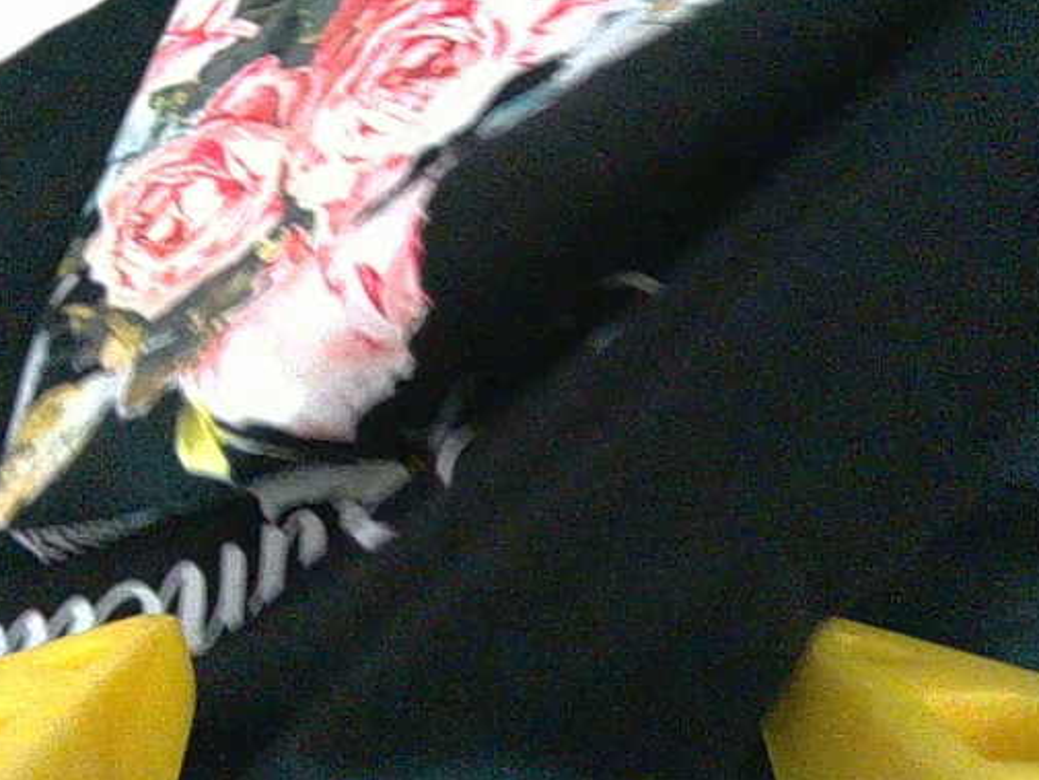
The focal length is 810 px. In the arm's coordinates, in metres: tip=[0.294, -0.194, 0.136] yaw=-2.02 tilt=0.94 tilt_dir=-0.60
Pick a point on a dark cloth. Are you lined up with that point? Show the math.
Dark cloth: pixel (729, 274)
Where the gripper would land if lowered straight down: (475, 656)
Error right in the image ≈ 0.024 m
Error up in the image ≈ 0.037 m
Image right, in the arm's axes = (cos(yaw), sin(yaw)) = (cos(-2.02), sin(-2.02)) = (-0.434, -0.901)
Image up, in the arm's axes = (-sin(yaw), cos(yaw)) = (0.901, -0.434)
Move = error right × image right + error up × image up = 0.024 × (-0.434, -0.901) + 0.037 × (0.901, -0.434) = (0.023, -0.038) m
New position = tip + move = (0.294, -0.194) + (0.023, -0.038) = (0.317, -0.232) m
Distance to move = √(0.023² + (-0.038)²) = 0.044 m
Lined up (within 0.02 m)? 0.044 ≥ 0.02, so no
